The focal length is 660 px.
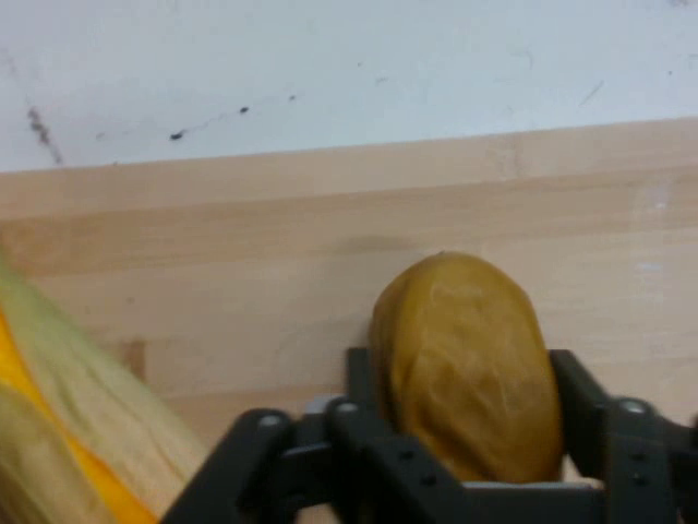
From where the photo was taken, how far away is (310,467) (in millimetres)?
132

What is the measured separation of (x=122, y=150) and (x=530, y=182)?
0.577 ft

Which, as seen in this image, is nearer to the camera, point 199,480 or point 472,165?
point 199,480

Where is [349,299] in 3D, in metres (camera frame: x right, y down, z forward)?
(0.000, 0.015, 0.263)

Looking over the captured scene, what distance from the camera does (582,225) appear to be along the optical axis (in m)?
0.270

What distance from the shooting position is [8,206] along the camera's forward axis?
278 millimetres

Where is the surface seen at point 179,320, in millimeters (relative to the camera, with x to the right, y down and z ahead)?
(-67, 23, 261)

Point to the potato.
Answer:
[462,365]

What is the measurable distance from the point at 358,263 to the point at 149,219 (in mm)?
89

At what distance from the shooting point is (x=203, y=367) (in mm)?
254

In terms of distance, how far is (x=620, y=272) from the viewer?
10.36 inches

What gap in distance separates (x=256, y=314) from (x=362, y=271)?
0.150ft

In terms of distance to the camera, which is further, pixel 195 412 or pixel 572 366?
pixel 195 412

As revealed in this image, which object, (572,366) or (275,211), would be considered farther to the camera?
(275,211)

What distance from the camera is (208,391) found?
0.251 metres

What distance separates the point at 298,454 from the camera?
0.424 feet

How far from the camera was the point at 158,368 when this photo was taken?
25.4cm

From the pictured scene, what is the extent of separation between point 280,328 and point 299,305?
0.038 feet
